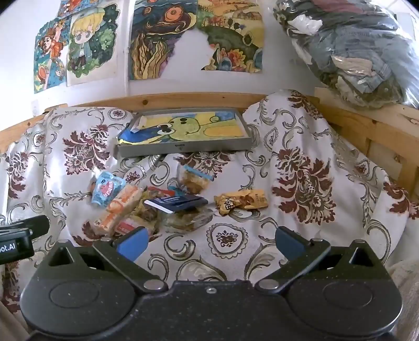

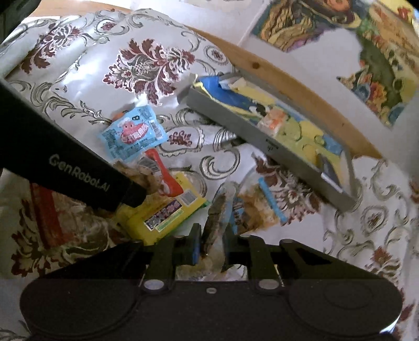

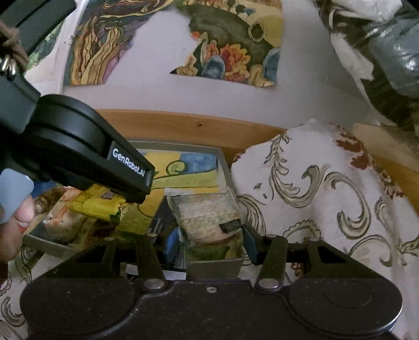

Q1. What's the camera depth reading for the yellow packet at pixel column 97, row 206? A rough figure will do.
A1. ~14 cm

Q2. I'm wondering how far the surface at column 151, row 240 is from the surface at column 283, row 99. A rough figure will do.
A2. ~44 cm

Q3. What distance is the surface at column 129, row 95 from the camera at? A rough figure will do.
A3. ~38 cm

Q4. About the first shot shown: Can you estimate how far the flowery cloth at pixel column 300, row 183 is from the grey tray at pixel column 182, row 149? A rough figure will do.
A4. ~29 cm

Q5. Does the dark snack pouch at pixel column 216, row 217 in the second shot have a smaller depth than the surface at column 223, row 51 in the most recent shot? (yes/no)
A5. yes

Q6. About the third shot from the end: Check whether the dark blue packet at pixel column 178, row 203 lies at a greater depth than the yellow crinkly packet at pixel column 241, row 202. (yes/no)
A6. no

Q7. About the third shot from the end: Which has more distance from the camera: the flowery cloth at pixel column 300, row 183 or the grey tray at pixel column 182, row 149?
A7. the grey tray

